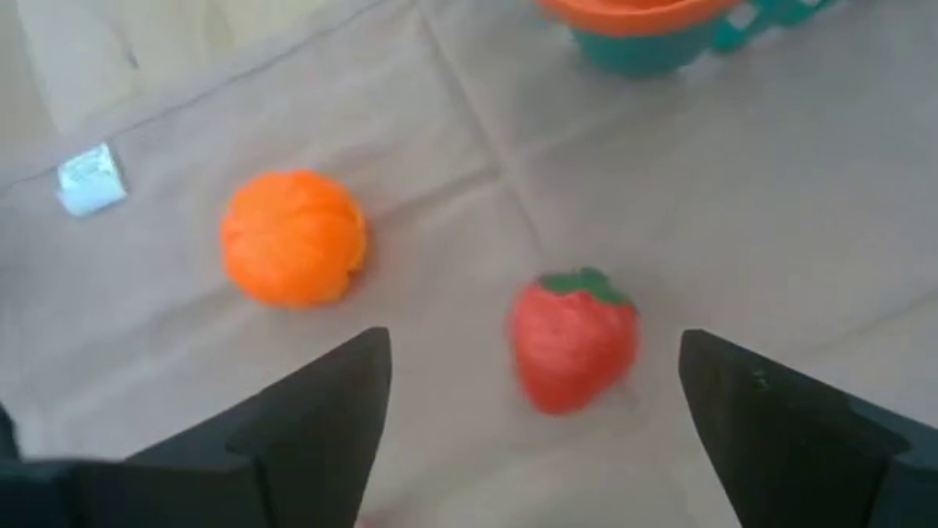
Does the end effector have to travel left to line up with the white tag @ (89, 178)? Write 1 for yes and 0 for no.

1

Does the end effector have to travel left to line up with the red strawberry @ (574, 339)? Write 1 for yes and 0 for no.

0

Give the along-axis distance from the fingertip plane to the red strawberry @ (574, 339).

Approx. 4.3 cm.

